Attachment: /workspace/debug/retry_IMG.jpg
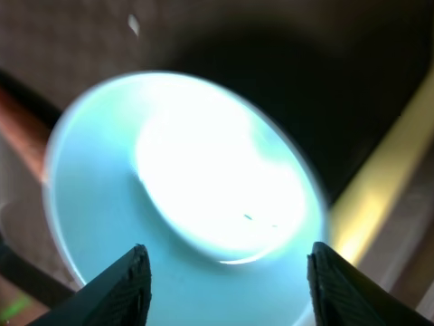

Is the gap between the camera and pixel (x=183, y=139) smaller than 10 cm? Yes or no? no
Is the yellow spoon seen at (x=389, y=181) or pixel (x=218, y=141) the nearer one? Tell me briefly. The closer one is the yellow spoon seen at (x=389, y=181).
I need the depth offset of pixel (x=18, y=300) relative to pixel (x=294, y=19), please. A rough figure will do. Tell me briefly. My estimate is 15 cm.
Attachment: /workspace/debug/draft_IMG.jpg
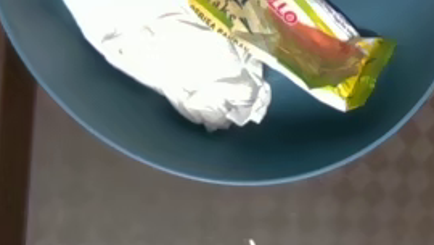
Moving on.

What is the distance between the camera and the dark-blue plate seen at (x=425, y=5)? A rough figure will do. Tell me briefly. Estimated at 24 cm.
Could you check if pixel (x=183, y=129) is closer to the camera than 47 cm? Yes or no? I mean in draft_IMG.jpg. yes
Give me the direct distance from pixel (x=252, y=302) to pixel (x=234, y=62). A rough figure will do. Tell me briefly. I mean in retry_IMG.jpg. That's roughly 11 cm.
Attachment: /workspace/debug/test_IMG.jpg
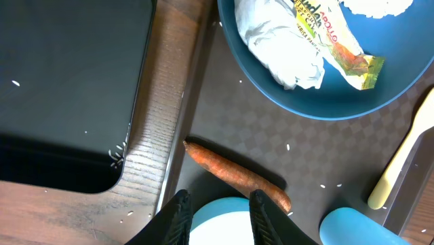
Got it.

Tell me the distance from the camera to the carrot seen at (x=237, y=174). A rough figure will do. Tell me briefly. It's 22 cm away.
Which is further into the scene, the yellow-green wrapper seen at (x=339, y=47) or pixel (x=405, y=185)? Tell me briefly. The farther one is pixel (x=405, y=185).
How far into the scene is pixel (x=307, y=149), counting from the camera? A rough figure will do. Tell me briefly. It's 24 cm away.
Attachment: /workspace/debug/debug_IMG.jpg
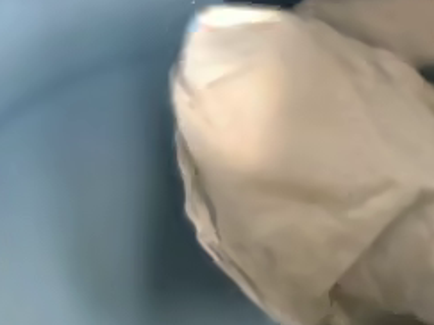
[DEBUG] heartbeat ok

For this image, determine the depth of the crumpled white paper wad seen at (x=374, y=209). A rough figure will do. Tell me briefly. Estimated at 8 cm.
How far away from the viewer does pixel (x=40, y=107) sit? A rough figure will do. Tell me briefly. Roughly 12 cm from the viewpoint.
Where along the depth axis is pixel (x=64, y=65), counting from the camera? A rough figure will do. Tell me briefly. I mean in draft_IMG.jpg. Maybe 23 cm.
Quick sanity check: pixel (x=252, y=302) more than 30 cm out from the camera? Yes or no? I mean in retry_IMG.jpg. no
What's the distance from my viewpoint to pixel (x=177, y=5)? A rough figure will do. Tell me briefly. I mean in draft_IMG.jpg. Approximately 23 cm.
